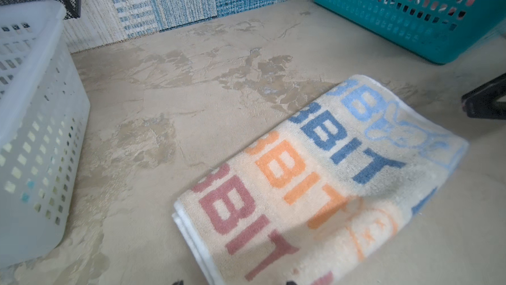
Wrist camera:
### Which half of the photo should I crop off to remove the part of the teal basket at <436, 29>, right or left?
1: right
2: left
1

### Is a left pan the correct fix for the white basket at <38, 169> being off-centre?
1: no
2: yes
2

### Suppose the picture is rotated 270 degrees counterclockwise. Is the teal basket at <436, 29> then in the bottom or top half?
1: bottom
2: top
1

